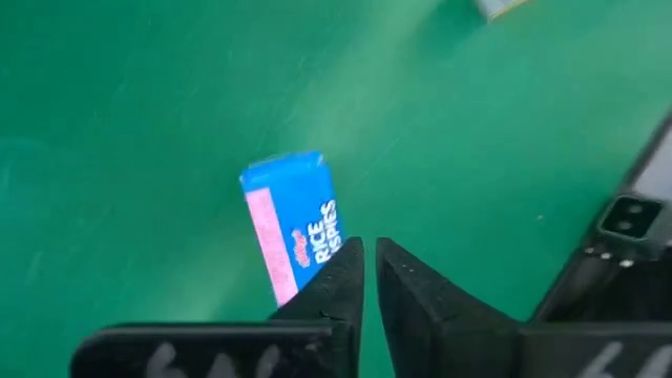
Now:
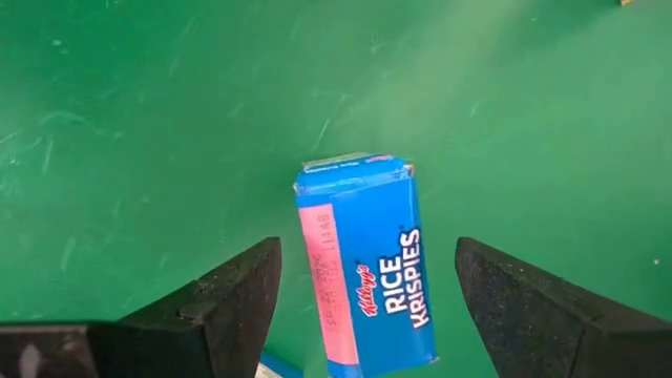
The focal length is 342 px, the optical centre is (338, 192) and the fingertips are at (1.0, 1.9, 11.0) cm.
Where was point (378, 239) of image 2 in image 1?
[305, 210]
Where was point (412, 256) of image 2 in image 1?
[331, 220]
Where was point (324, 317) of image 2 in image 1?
[272, 272]
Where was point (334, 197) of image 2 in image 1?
[270, 183]
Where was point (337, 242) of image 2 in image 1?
[275, 215]
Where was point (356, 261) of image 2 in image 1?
[291, 228]
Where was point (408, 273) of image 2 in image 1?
[330, 233]
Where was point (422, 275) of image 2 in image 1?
[340, 232]
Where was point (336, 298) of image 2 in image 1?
[279, 257]
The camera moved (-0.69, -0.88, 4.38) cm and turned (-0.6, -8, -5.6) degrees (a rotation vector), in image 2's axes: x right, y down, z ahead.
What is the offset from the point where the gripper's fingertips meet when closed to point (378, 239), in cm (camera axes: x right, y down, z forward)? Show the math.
Same point in image 1: (305, 210)
Lens distortion: small
Corrected for the turn = (305, 210) rotated by (0.6, 8, 5.6) degrees = (351, 205)
Shift in y = 205 - 239 = -34 px
Pixels from centre = 205 - 192 = 13 px
Depth = (focal length * move down - pixels from centre * move ahead) / shift = (342 * (-0.88) - 13 * 4.38) / (-34) = (-300.96 - 56.94) / (-34) = -357.9 / (-34) = 10.5 cm
Right of the camera = (x - centre x) * depth / focal length = (378 - 338) * 10.5 / 342 = 1.2 cm
Down from the camera = (y - centre y) * depth / focal length = (239 - 192) * 10.5 / 342 = 1.4 cm
From the fingertips = (right, down, depth) - fingertips = (1.2, 1.4, 10.5) - (1.0, 1.9, 11.0) = (0.2, -0.5, -0.5) cm
If I closed now, would that point be between the fingertips? yes
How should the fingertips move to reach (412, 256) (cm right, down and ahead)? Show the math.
Same point in image 1: (331, 220)
Lens distortion: small
Corrected for the turn = (331, 220) rotated by (0.6, 8, 5.6) degrees = (376, 218)
Shift in y = 218 - 256 = -38 px
Pixels from centre = 218 - 192 = 26 px
Depth = (focal length * move down - pixels from centre * move ahead) / shift = (342 * (-0.88) - 26 * 4.38) / (-38) = (-300.96 - 113.88) / (-38) = -414.84 / (-38) = 10.9 cm
Right of the camera = (x - centre x) * depth / focal length = (412 - 338) * 10.9 / 342 = 2.4 cm
Down from the camera = (y - centre y) * depth / focal length = (256 - 192) * 10.9 / 342 = 2.0 cm
From the fingertips = (right, down, depth) - fingertips = (2.4, 2.0, 10.9) - (1.0, 1.9, 11.0) = (1.4, 0.1, -0.1) cm
If I closed now, would that point be between the fingertips? yes
